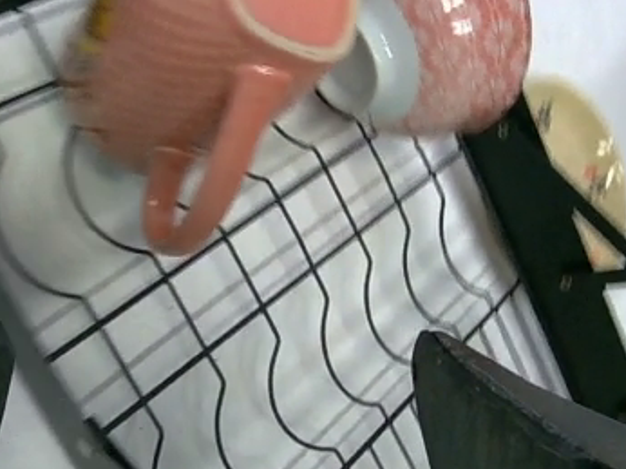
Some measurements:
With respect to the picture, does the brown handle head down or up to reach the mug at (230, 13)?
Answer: up
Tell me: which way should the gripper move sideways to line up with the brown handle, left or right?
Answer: right
